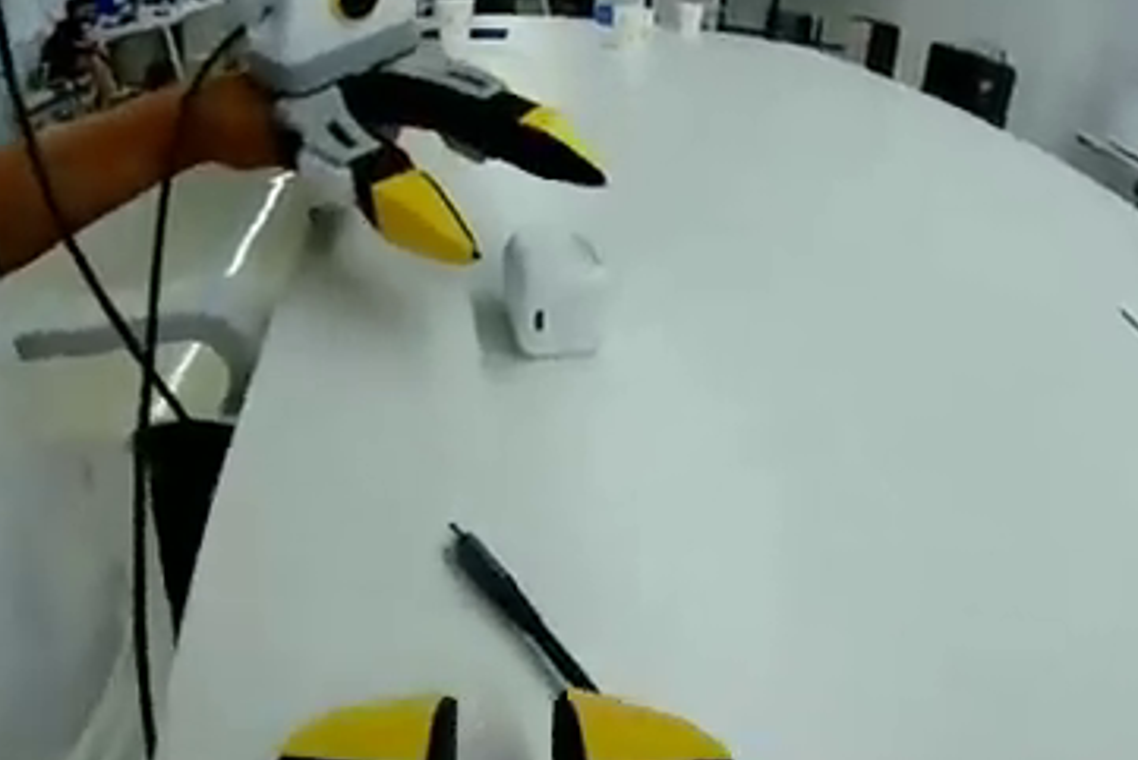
Operator: Measured side to side, is the adapter larger than 95 mm?
Robot: no
